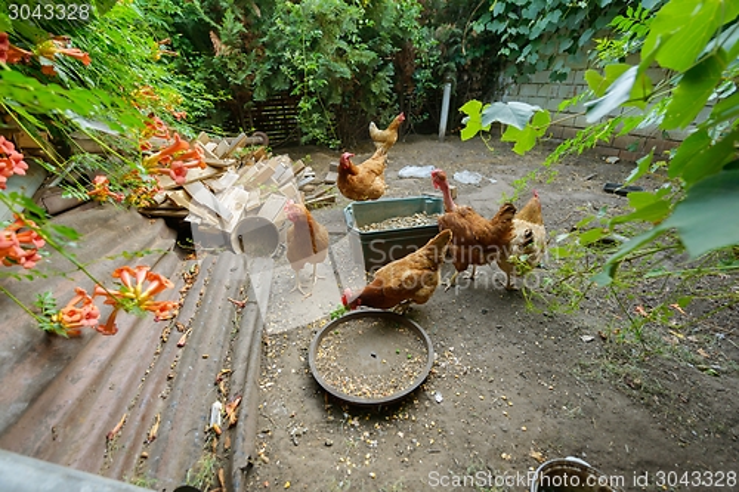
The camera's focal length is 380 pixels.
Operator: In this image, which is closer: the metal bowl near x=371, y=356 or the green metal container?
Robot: metal bowl
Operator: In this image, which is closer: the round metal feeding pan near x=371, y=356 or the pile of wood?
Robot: round metal feeding pan
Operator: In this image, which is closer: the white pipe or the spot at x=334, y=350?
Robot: spot at x=334, y=350
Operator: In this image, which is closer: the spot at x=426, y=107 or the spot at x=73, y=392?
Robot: spot at x=73, y=392
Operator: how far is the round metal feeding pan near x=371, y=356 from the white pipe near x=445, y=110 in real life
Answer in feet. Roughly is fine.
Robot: 13
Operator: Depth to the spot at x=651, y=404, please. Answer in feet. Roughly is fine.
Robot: 5
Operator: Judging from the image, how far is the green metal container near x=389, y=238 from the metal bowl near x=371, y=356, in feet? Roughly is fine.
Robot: 2
